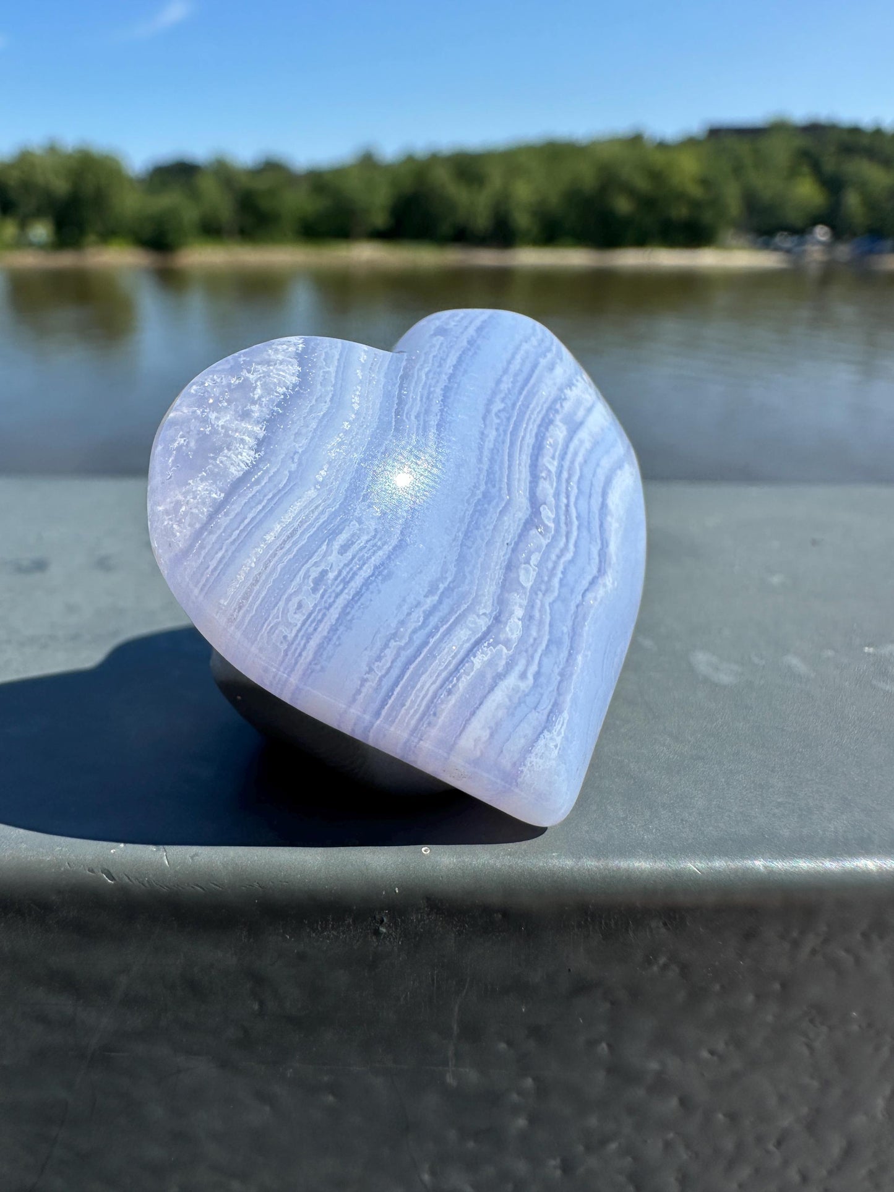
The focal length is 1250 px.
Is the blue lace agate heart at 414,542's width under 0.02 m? No
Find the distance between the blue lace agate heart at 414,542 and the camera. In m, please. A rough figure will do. ~0.12 m
